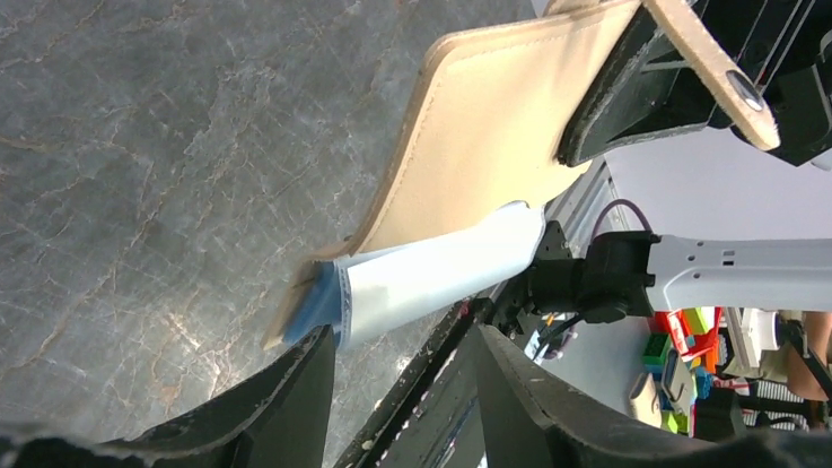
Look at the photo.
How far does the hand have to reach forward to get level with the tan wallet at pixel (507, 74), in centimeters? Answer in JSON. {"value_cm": 1.1}
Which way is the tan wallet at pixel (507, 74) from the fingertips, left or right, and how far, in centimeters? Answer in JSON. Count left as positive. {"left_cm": -2.1}
